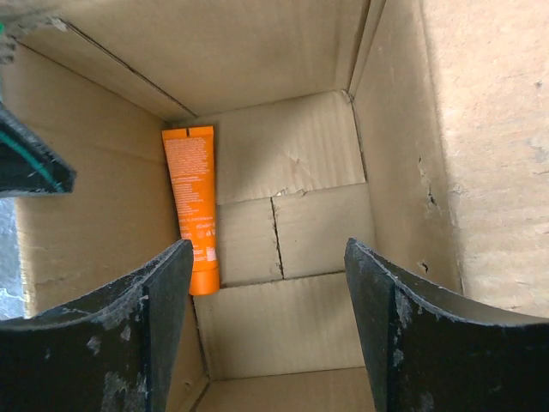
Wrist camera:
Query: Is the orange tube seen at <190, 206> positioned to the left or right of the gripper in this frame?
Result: left
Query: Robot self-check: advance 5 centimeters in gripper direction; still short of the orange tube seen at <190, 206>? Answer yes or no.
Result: Yes
